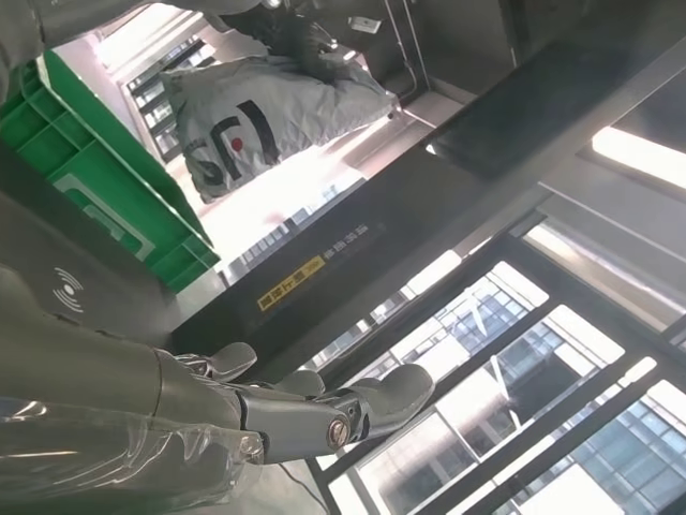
What's the z-distance of pixel [205, 346] from the camera, in millimetres?
548
Can you tell if pixel [285, 351] is more than 300 mm away from the camera? (yes/no)
Yes.
distance from camera to pixel [27, 131], in millimetres?
551
Does the gap between the lens and pixel [502, 180] exceed 210 mm? (yes/no)
Yes.
